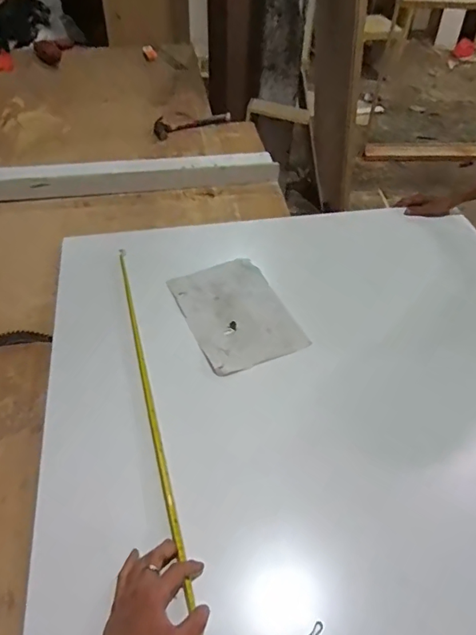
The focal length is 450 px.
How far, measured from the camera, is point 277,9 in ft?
6.38

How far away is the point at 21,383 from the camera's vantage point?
2.762ft

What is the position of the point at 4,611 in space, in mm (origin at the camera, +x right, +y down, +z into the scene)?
(-317, 399, 616)

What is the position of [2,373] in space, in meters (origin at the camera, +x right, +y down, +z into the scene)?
(-0.444, 0.106, 0.856)

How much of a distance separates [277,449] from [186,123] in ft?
3.75

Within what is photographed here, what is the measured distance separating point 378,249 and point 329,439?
1.506 feet

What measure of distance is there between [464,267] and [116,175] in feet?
3.10

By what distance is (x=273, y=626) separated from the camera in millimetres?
810

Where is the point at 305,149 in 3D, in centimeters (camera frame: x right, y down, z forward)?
(35.9, -89.6, 242.3)

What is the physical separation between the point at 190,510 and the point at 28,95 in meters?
1.61

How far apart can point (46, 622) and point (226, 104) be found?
2.21 metres

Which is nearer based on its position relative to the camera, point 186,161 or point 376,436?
point 376,436

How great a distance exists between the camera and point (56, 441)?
2.530ft

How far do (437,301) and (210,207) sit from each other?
25.43 inches

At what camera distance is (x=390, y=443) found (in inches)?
36.37

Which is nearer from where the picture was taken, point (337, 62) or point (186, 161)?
point (186, 161)

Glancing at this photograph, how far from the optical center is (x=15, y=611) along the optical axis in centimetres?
61.6

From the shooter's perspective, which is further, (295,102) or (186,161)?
(295,102)

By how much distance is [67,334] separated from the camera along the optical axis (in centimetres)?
91.8

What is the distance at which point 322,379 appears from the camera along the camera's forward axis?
3.189 feet

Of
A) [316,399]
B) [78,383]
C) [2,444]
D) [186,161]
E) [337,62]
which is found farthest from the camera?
[337,62]

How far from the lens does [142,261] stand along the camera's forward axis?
1.06 m

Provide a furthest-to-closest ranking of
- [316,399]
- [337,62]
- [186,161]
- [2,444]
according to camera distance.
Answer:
[337,62] > [186,161] > [316,399] > [2,444]
